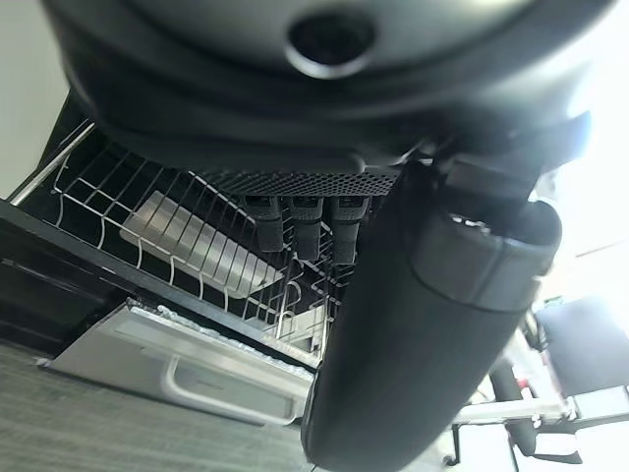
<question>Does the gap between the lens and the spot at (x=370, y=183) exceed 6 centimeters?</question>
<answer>Yes</answer>
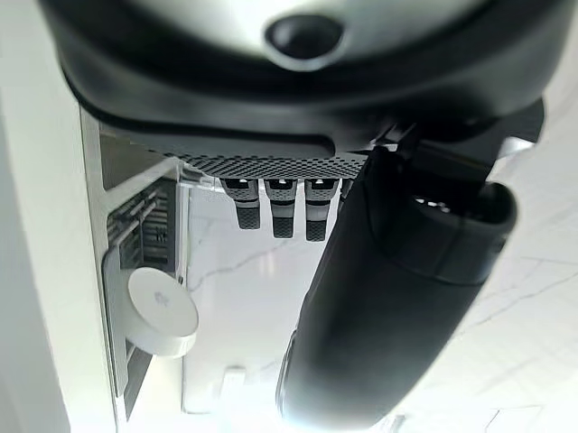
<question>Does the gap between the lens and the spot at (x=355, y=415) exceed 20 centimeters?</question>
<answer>No</answer>
